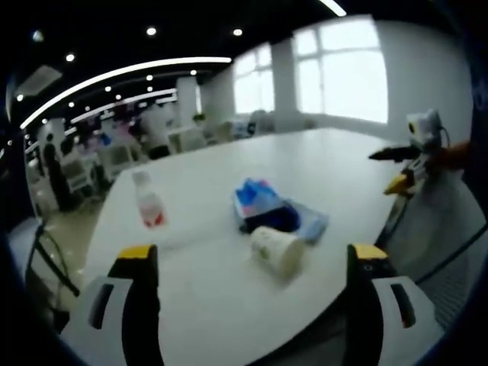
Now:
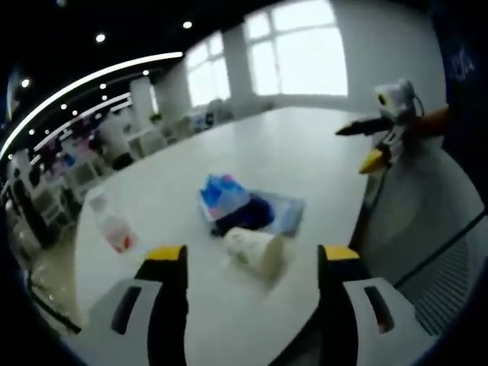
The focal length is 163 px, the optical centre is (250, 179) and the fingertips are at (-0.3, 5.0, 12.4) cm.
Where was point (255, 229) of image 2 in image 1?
[282, 231]
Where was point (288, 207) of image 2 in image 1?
[315, 219]
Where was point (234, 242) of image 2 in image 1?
[261, 238]
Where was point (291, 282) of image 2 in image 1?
[306, 283]
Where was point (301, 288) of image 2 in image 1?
[314, 289]
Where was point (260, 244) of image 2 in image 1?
[283, 244]
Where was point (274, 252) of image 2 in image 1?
[295, 254]
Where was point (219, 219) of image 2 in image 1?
[251, 217]
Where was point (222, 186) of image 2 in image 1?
[258, 189]
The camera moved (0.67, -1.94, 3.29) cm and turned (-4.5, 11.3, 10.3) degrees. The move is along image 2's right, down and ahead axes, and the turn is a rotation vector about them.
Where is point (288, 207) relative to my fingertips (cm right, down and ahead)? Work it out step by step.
Same point in image 1: (315, 219)
Lens distortion: too large to triangulate
Depth ≈ 34.6 cm
Right of the camera ≈ 8.3 cm
Down from the camera ≈ 6.1 cm
From the fingertips = (right, down, depth) - fingertips = (8.3, 6.1, 34.6) - (-0.3, 5.0, 12.4) = (8.6, 1.1, 22.2) cm
Between the fingers? no
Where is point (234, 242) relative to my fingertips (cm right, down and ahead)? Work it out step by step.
Same point in image 1: (261, 238)
Lens distortion: too large to triangulate
Depth ≈ 23.5 cm
Right of the camera ≈ -2.5 cm
Down from the camera ≈ 9.8 cm
From the fingertips = (right, down, depth) - fingertips = (-2.5, 9.8, 23.5) - (-0.3, 5.0, 12.4) = (-2.2, 4.8, 11.1) cm
Between the fingers? no
